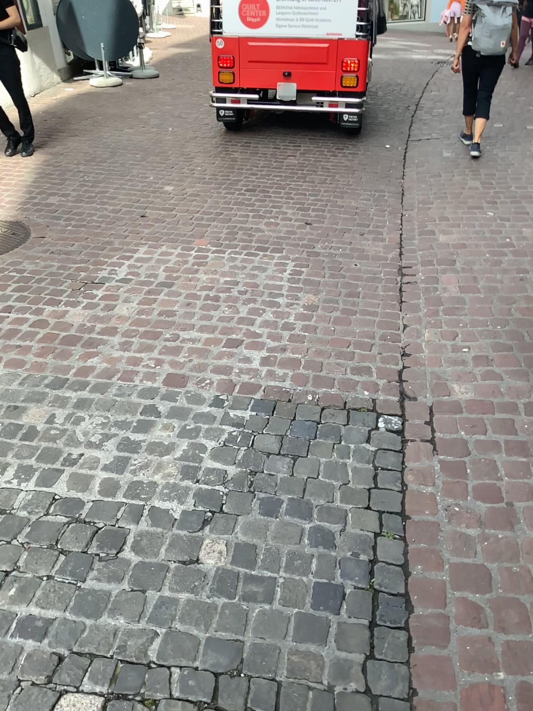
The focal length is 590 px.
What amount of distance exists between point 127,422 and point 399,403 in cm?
108

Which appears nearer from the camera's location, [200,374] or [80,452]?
[80,452]

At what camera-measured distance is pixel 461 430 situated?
2215 mm

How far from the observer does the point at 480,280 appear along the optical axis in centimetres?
331

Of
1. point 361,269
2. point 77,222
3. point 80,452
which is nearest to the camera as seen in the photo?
point 80,452

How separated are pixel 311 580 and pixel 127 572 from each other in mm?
525

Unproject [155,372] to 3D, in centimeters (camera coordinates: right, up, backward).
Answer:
(-48, -11, -258)

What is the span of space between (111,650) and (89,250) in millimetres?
2760

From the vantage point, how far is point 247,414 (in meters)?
2.33

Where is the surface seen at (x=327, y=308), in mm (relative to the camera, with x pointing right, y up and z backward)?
(326, 207, -3090)

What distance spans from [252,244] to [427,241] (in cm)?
114

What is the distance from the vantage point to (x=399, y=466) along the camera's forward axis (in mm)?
2076

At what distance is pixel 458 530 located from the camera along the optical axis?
5.95 ft

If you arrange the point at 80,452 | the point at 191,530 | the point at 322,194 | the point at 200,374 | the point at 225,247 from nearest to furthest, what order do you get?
the point at 191,530 < the point at 80,452 < the point at 200,374 < the point at 225,247 < the point at 322,194

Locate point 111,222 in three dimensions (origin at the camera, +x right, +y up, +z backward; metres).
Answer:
(-1.10, 0.89, -4.20)

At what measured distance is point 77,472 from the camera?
6.70 ft

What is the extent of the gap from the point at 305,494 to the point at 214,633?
57cm

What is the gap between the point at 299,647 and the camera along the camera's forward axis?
1.50m

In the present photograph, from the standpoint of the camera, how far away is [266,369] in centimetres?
260

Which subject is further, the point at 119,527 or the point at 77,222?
the point at 77,222

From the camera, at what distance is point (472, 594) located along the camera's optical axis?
162 centimetres

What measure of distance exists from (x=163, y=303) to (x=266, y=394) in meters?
0.98

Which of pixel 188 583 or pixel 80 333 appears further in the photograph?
pixel 80 333
